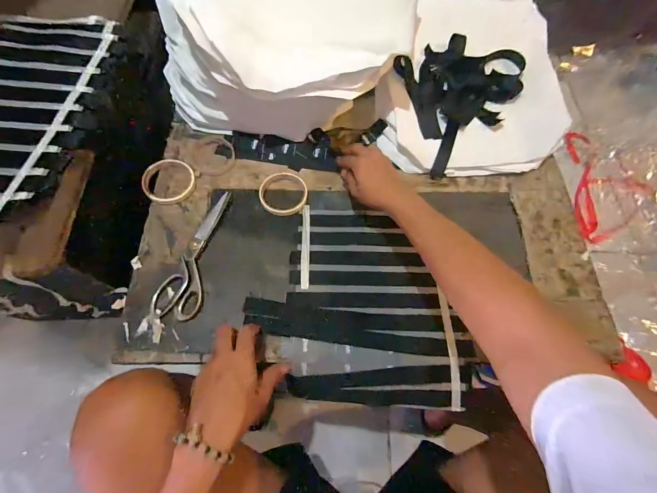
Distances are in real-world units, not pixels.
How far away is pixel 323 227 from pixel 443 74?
16.67 inches

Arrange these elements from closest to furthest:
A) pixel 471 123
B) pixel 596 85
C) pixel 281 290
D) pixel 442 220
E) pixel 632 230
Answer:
pixel 442 220
pixel 281 290
pixel 471 123
pixel 632 230
pixel 596 85

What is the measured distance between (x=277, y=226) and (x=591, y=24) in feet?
5.024

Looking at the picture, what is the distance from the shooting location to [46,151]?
37.8 cm

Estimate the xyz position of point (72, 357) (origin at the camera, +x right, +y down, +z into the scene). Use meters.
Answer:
(-0.637, 0.276, 0.777)

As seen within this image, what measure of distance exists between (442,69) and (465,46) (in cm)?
7.4

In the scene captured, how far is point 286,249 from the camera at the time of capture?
0.530 metres

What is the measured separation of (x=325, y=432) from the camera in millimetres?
735

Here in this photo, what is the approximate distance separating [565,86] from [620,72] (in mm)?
160

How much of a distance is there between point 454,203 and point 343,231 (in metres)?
0.228

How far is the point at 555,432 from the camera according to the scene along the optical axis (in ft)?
0.780

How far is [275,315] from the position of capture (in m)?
0.478

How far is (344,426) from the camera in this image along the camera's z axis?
0.734 m

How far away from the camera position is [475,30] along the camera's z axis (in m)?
0.666

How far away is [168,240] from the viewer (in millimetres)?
527

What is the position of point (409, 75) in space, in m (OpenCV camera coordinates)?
(0.164, -0.347, 0.636)

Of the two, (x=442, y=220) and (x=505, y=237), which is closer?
(x=442, y=220)

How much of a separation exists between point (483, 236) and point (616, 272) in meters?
0.646

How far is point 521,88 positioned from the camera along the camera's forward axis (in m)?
0.624

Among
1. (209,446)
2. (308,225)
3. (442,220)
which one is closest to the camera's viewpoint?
(209,446)

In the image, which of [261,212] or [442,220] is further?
[261,212]

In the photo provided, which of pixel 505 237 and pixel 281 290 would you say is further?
pixel 505 237

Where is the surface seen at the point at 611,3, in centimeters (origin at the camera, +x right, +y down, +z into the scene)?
(103.6, -88.8, 114.6)
